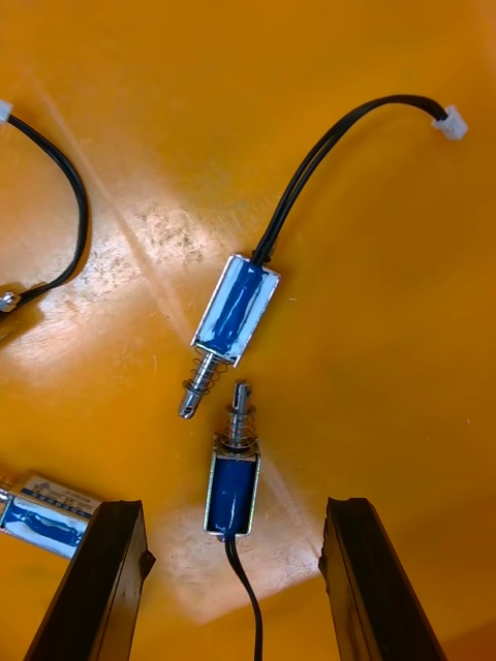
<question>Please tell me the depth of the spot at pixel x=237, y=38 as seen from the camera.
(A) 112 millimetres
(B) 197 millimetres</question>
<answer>A</answer>
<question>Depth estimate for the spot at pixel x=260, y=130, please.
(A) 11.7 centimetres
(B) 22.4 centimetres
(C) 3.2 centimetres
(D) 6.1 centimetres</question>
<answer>A</answer>
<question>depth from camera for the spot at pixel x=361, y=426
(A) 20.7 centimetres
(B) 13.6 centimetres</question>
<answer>B</answer>
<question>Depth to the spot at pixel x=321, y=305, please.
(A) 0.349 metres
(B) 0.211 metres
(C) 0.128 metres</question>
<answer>C</answer>
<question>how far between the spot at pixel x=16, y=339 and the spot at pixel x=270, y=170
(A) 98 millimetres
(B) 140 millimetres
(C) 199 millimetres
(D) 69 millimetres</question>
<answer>A</answer>
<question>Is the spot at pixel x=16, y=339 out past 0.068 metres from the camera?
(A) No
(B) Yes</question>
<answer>B</answer>
